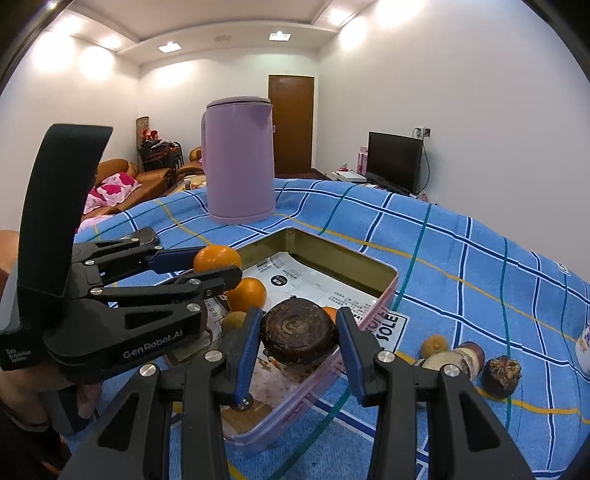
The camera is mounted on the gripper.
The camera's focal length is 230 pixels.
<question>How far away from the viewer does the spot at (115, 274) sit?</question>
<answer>about 12.4 cm</answer>
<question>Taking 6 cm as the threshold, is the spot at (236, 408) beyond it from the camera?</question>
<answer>yes</answer>
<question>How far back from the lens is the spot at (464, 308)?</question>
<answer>about 21.1 cm</answer>
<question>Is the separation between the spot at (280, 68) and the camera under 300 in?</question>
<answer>yes</answer>
